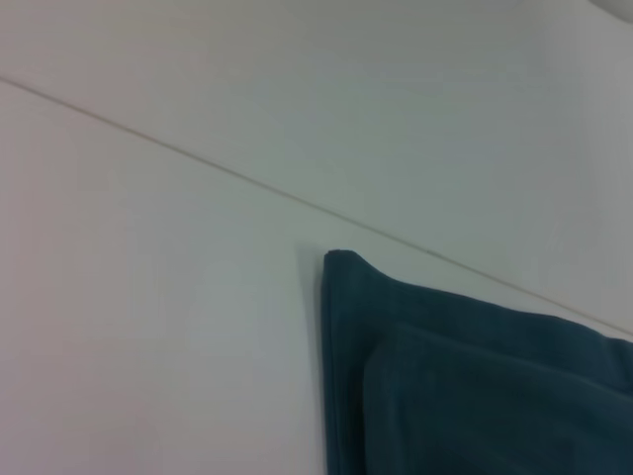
### Straight-line distance, the point at (250,331) to the point at (144,30) in inches?
About 7.2 inches.

### Please estimate how far the point at (240,355) lies from the point at (98,390). I need it in inches.
About 2.1 inches.

### Is the point at (144,30) nearer the camera than the point at (240,355), or is it the reverse?
The point at (240,355).

### Distance from camera to the point at (565,107): does it exceed 39 inches?
No.

### Camera distance of the point at (98,390) in inches?
About 7.6 inches.

### How far is it from the point at (565,107) over to the point at (194,375) in inches?
About 16.6 inches.

